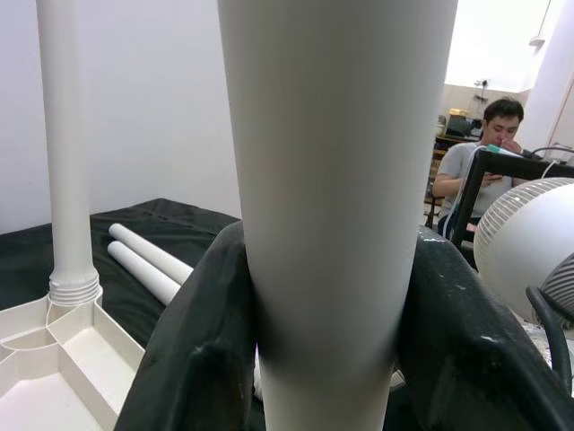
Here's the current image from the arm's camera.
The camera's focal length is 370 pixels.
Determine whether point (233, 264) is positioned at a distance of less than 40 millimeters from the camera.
Nope
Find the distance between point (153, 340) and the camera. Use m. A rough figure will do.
0.06
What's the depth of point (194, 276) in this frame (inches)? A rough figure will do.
3
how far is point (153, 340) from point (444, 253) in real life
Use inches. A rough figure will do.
2
